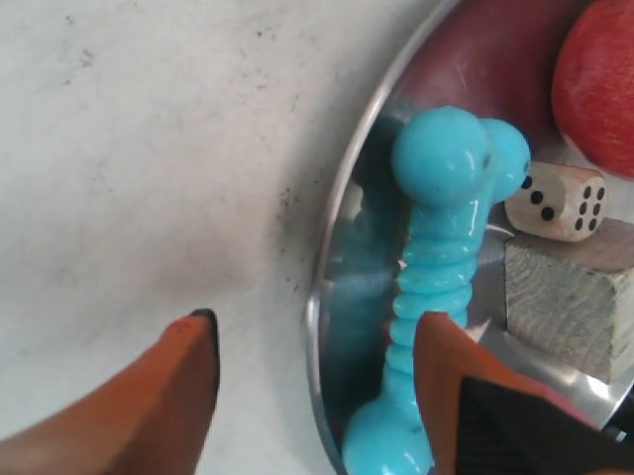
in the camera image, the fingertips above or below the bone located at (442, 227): below
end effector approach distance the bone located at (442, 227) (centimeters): 4.3
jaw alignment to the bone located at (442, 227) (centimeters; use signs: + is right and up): (3.9, 1.4)
